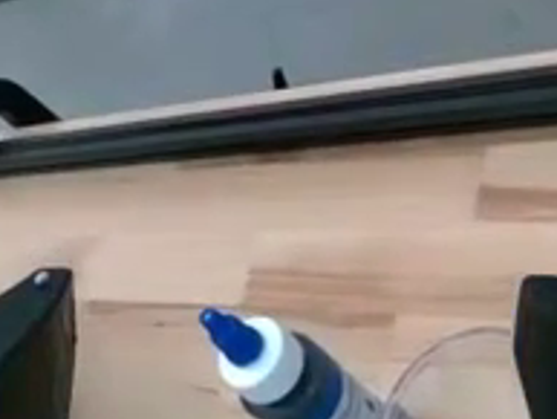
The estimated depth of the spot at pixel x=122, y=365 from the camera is 50.7 cm.
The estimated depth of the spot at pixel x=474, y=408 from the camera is 38.4 cm.
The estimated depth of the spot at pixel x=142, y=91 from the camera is 232.4 cm.
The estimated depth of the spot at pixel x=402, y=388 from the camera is 40.6 cm.
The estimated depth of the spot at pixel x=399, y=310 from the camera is 42.9 cm.
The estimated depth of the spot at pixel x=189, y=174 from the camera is 56.4 cm.
